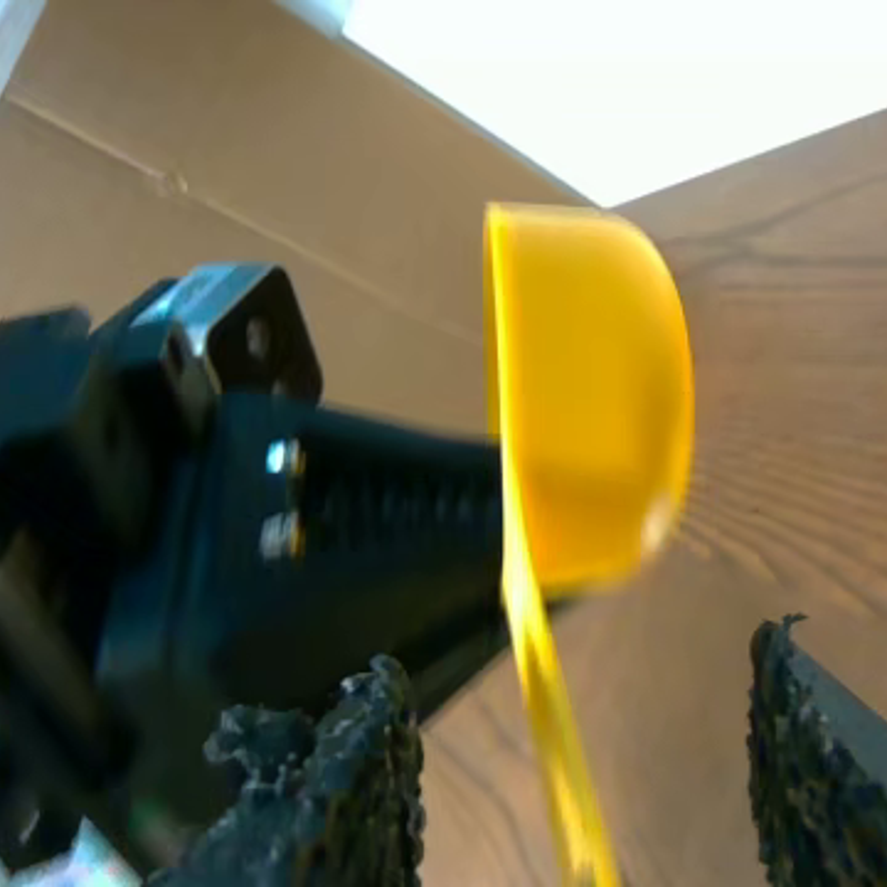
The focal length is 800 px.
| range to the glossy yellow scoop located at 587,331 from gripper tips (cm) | 6.0 |
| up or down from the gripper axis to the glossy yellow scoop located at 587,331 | up |
